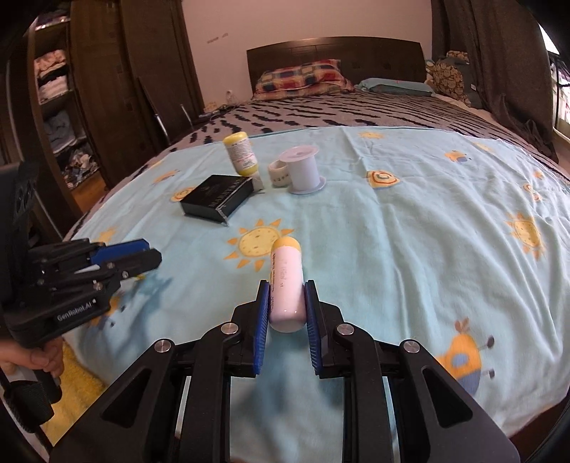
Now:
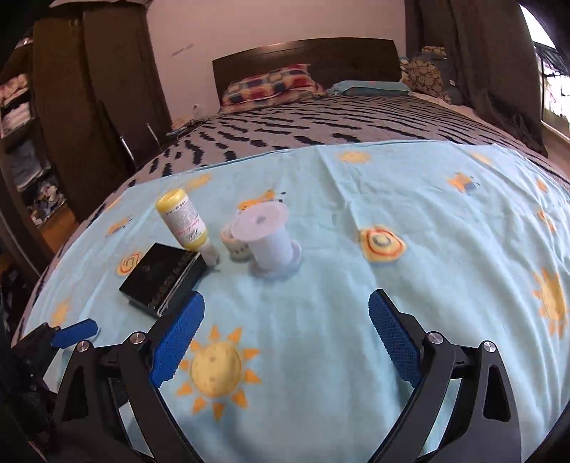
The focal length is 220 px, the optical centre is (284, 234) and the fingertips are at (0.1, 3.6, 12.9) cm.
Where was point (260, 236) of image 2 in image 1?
[299, 159]
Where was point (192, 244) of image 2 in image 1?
[246, 170]
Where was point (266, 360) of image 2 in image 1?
[298, 234]
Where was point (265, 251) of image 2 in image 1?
[301, 172]
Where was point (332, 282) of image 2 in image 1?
[346, 195]
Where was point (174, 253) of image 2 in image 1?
[230, 178]
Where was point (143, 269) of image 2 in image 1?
[202, 189]
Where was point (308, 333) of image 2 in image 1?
[329, 220]
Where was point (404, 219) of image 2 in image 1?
[402, 169]
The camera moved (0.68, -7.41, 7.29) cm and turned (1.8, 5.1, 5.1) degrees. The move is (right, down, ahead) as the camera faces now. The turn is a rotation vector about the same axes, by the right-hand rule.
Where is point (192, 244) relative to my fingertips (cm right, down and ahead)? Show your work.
In image 1: (246, 170)
Lens distortion: small
With the camera's turn undone = (246, 170) rotated by (-1.8, -5.1, -5.1) degrees = (221, 181)
Parallax in y = 181 − 244 = -63 px
Pixels from centre = 181 − 234 = -53 px
Depth = (focal length × move down − pixels from centre × move ahead) / parallax = (220 × (-7.41) − (-53) × 7.29) / (-63) = (-1630.2 − (-386.37)) / (-63) = -1243.83 / (-63) = 19.7 cm
Right of the camera ≈ -8.8 cm
Down from the camera ≈ 0.9 cm
From the fingertips = (right, down, depth) − fingertips = (-8.8, 0.9, 19.7) − (0.1, 3.6, 12.9) = (-8.9, -2.7, 6.8) cm
Would closing now pinch that exact spot? no
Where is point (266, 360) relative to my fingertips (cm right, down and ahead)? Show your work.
In image 1: (298, 234)
Lens distortion: too large to triangulate
Depth ≈ 12.1 cm
Right of the camera ≈ -1.1 cm
Down from the camera ≈ 7.9 cm
From the fingertips = (right, down, depth) − fingertips = (-1.1, 7.9, 12.1) − (0.1, 3.6, 12.9) = (-1.2, 4.3, -0.8) cm
Would closing now pinch that exact spot? no
